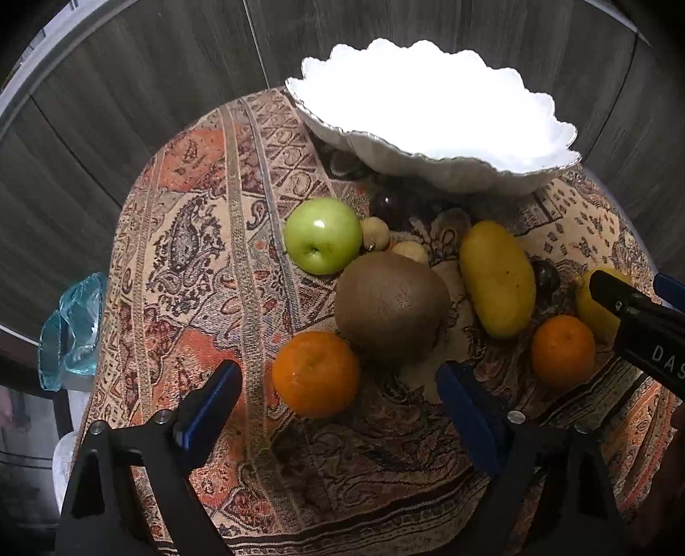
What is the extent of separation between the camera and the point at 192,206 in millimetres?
215

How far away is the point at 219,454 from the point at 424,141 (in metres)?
0.30

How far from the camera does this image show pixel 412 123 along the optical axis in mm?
241

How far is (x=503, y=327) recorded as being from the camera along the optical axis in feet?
0.42

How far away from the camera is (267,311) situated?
16.6 cm

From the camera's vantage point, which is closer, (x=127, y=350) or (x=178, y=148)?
(x=127, y=350)

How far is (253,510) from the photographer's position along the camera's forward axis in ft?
0.35

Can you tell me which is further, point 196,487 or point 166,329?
point 166,329

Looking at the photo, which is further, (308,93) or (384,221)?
(308,93)

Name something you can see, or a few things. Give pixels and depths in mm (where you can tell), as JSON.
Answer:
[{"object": "white scalloped bowl", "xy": [428, 110], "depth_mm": 252}, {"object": "kiwi", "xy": [392, 308], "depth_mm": 120}, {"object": "crumpled blue plastic bag", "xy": [72, 329]}, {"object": "mango", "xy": [497, 278], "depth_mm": 135}, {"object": "green apple", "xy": [323, 235], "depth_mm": 146}]

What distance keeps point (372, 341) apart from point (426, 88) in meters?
0.32

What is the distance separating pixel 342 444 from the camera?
12.7 cm

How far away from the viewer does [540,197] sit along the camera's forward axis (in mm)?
195

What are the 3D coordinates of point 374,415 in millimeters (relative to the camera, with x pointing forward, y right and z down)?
(133, 18, 77)

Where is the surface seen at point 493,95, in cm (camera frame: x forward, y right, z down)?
(23.1, 18.7, -23.0)

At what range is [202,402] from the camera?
0.08 metres

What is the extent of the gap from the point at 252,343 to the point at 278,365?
0.137 feet

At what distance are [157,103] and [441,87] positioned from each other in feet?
1.49
